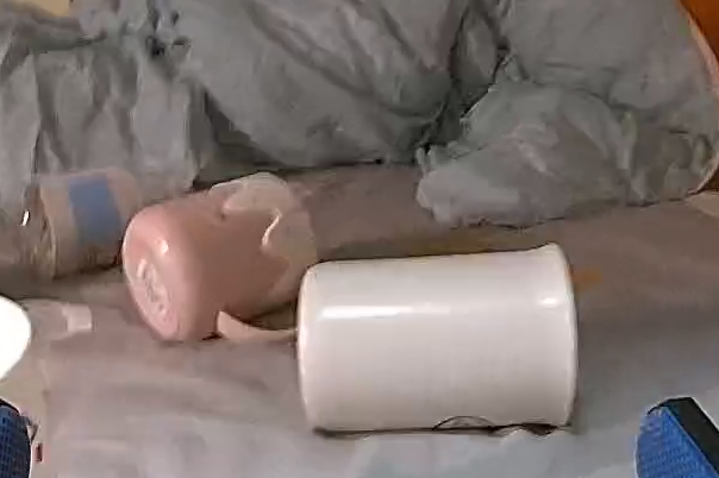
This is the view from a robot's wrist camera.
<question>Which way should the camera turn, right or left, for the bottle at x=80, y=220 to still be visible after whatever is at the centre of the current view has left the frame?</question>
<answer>left</answer>
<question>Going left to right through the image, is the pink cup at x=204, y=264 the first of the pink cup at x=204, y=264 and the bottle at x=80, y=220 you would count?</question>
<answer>no</answer>
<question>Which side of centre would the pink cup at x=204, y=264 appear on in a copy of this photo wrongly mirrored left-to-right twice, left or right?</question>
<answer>left</answer>
